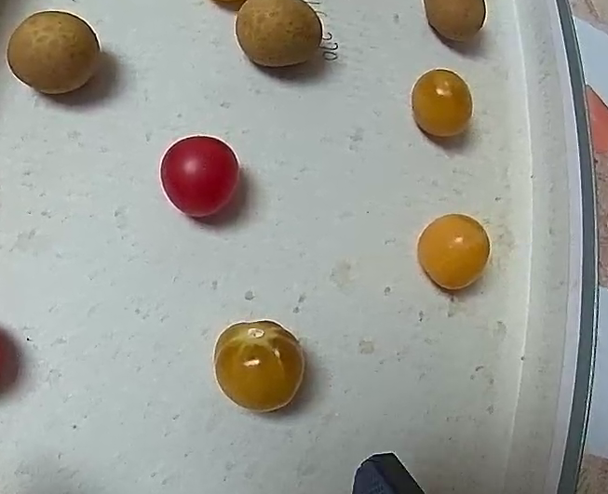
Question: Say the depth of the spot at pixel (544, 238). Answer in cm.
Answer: About 18.8 centimeters

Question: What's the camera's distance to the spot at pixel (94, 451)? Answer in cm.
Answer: About 14.1 centimeters

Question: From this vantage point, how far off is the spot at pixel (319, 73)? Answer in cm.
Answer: About 18.8 centimeters

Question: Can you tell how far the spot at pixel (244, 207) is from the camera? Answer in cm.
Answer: About 16.8 centimeters

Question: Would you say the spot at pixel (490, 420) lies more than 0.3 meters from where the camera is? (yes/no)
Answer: No

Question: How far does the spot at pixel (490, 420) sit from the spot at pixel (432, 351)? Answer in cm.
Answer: About 3.1 centimeters

